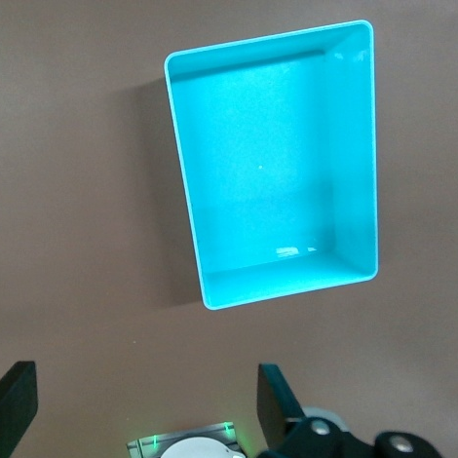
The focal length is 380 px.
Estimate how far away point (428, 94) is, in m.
0.54
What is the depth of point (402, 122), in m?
0.55
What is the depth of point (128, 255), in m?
0.58
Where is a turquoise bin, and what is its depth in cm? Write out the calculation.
Position in the image: (274, 111)
Edge pixels: (184, 182), (374, 150)
Size in the image = √((374 − 184)² + (182 − 150)²) = 193 px
Real size ≈ 25.4 cm
Distance from the camera = focal length × real size / size in the image = 380 × 25.4 / 193 = 50.0 cm
